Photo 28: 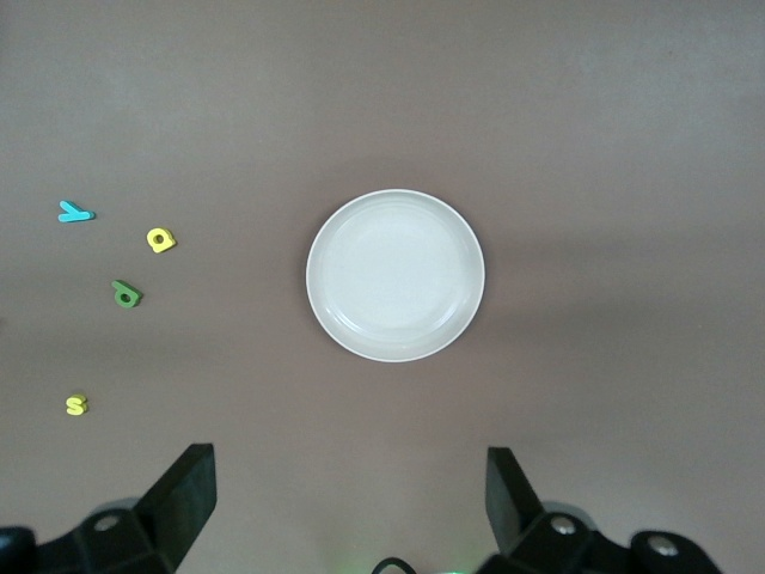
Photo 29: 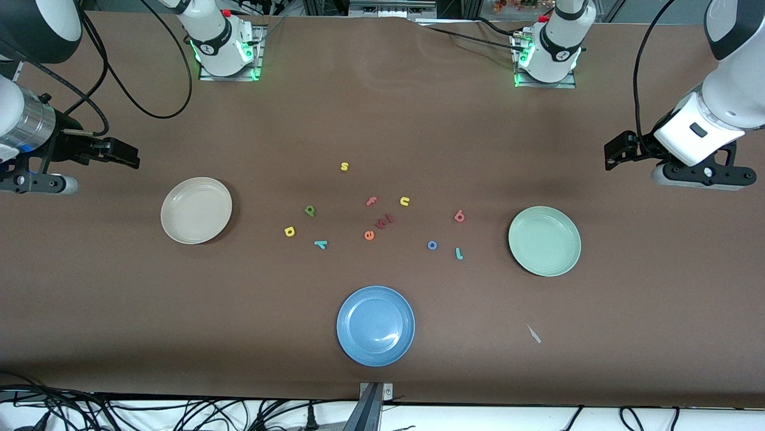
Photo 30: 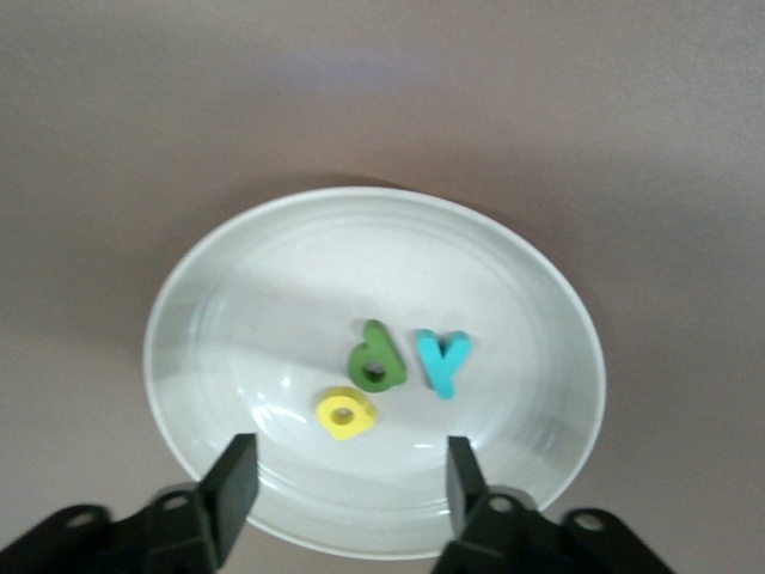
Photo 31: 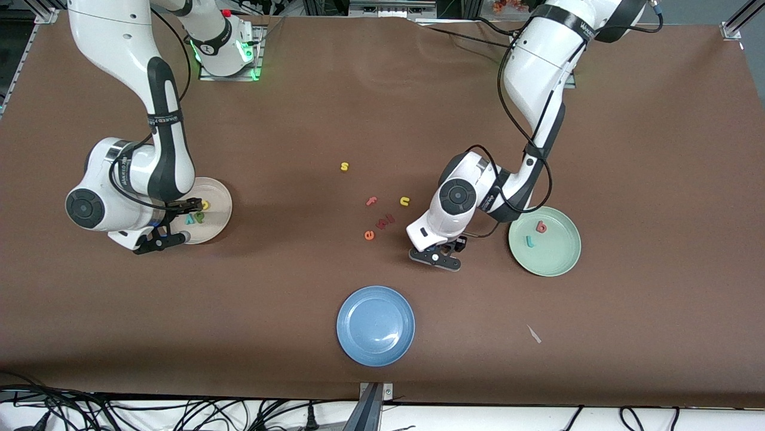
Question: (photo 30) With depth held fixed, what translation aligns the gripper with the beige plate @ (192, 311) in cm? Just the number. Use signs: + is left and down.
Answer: 7.1, -4.6

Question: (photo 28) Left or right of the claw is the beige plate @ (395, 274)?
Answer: right

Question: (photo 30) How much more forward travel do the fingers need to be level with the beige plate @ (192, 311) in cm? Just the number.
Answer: 4.0

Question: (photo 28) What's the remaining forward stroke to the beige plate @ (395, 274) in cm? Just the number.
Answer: 37.6

